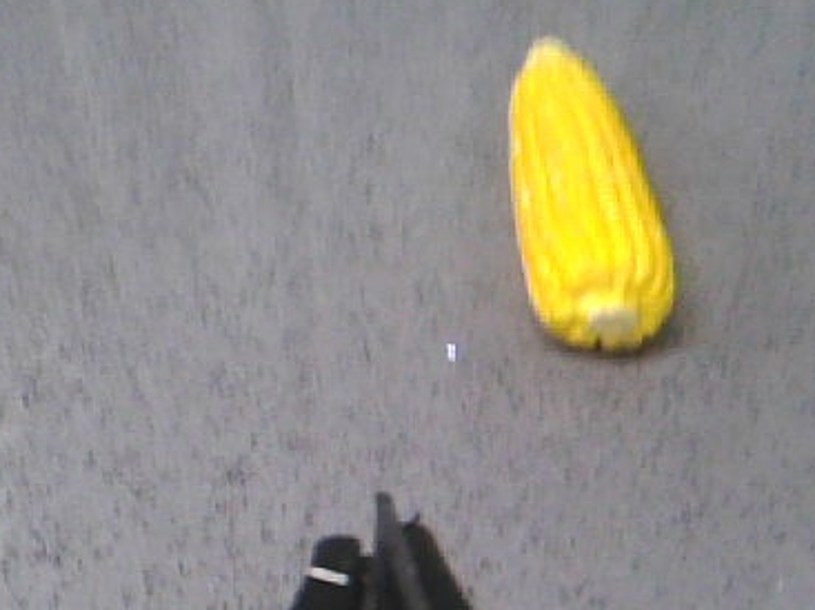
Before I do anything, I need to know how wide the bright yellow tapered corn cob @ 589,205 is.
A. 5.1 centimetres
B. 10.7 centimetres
A
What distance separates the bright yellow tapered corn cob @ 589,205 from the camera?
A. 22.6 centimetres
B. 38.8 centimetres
B
